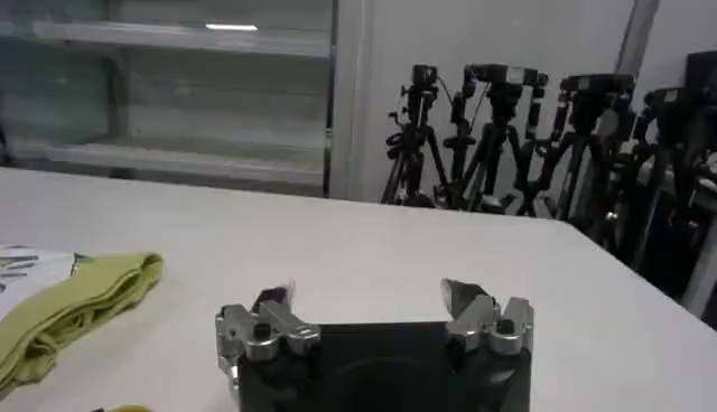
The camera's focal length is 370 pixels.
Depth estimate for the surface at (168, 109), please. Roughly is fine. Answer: About 1.5 metres from the camera.
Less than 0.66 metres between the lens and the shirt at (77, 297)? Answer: Yes.
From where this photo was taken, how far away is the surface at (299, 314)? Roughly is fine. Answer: 0.3 metres or so.
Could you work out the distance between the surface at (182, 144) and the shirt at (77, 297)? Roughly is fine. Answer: I get 1.2 metres.
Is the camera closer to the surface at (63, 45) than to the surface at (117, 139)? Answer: Yes.
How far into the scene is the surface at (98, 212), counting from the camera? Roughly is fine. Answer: 0.5 metres from the camera.
